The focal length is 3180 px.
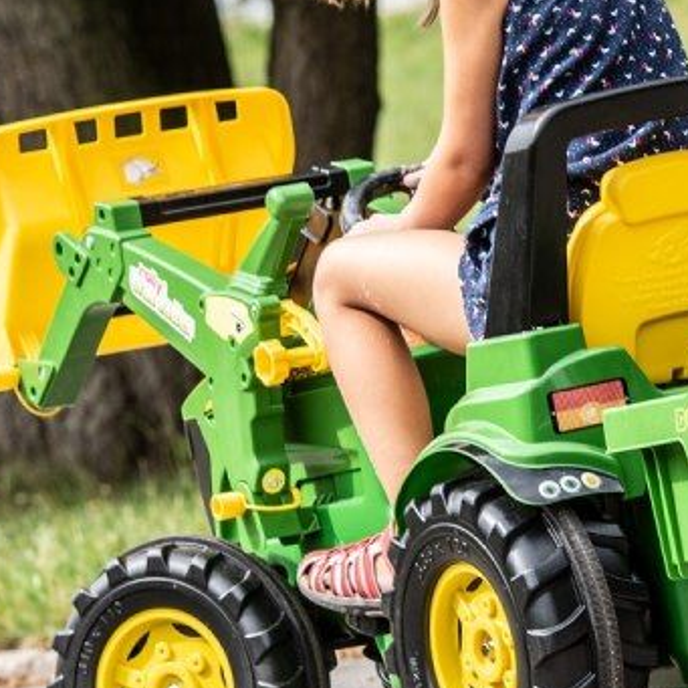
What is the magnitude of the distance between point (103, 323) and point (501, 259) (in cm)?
142

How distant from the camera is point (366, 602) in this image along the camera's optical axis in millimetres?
6337

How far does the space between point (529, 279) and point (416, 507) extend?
52 cm

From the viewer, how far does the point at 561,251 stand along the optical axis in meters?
5.86

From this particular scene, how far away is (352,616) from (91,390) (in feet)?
21.1

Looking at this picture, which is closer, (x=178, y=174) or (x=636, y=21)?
(x=636, y=21)

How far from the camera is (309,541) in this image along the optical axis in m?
6.72

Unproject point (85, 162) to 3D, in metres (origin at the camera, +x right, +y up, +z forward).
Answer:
(-0.57, 0.40, 7.13)

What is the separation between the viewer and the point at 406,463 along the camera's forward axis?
20.5ft

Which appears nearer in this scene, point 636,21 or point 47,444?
point 636,21

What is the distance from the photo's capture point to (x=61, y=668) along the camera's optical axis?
265 inches

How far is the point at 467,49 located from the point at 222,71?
24.4 feet

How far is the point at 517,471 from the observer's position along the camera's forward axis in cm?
578

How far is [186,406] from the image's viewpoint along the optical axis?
706 cm

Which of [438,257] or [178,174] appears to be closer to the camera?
[438,257]

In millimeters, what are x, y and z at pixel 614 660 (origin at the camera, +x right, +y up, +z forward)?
(486, -570, 5693)

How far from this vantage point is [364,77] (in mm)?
13304

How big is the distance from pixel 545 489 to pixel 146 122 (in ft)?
6.25

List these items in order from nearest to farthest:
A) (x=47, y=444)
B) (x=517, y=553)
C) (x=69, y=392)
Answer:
(x=517, y=553) < (x=69, y=392) < (x=47, y=444)

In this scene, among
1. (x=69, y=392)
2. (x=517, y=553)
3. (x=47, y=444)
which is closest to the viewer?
(x=517, y=553)

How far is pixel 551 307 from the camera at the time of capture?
5.89 metres

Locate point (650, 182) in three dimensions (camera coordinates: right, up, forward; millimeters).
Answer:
(567, 299, 5862)

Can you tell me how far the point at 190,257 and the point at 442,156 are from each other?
2.85ft
